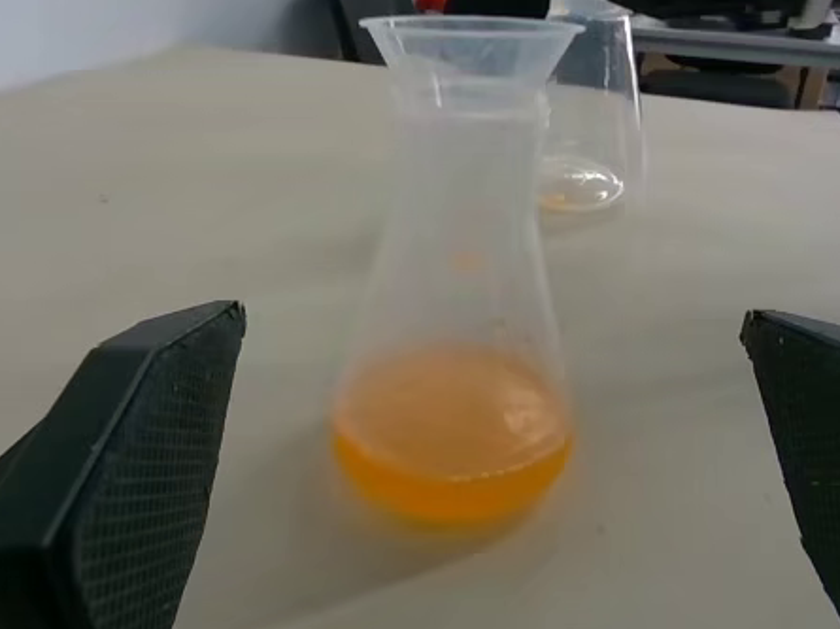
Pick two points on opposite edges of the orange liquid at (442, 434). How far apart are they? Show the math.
True size: about 8.2 cm
Edges: (335, 434), (571, 434)
Size in the image = 571 - 335 = 236 px
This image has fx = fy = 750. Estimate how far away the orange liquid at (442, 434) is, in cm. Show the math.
Distance from the camera = focal length * true size / size in the image = 750 * 8.2 / 236 = 26.1 cm
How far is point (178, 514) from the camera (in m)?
0.076
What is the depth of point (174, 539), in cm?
7.5
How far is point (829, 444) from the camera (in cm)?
8.0
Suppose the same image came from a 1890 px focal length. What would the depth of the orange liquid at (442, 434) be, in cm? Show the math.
Distance from the camera = focal length * true size / size in the image = 1890 * 8.2 / 236 = 65.7 cm
